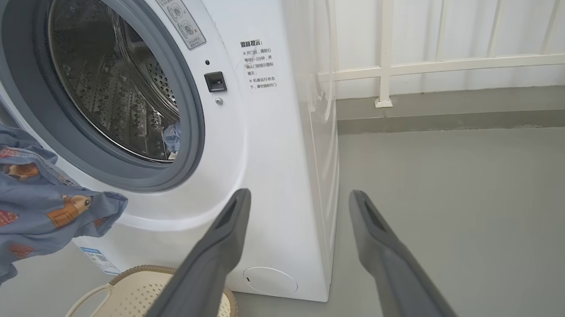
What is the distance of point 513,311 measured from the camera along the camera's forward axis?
1.326 feet

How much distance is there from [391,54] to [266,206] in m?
0.844

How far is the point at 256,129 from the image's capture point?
0.284 m

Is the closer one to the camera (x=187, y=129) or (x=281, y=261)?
(x=187, y=129)

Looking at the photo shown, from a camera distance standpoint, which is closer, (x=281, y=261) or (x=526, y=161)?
(x=281, y=261)

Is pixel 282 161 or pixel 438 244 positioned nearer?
pixel 282 161

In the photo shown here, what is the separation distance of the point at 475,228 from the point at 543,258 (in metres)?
0.130

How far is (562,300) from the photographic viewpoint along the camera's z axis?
39.3 cm

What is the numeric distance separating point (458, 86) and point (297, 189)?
101.1 centimetres

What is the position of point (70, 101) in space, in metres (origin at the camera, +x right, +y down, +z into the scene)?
(-0.385, -0.103, 0.450)

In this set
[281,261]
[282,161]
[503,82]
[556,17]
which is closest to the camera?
[282,161]

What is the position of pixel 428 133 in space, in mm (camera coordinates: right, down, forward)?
(554, -96, 907)

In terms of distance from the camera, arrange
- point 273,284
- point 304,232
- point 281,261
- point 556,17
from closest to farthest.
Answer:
1. point 304,232
2. point 281,261
3. point 273,284
4. point 556,17

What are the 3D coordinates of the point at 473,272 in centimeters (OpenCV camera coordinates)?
(38.6, 23.1, 47.6)

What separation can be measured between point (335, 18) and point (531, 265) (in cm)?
87.5

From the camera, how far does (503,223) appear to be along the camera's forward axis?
54.5 centimetres

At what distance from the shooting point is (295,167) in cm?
30.3

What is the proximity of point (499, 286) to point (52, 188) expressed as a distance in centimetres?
71.6

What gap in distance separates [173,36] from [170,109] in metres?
0.384

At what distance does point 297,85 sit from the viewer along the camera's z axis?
9.94 inches

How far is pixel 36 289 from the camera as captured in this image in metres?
0.655

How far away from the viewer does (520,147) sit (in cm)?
73.8

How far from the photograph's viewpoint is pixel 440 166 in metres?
0.745
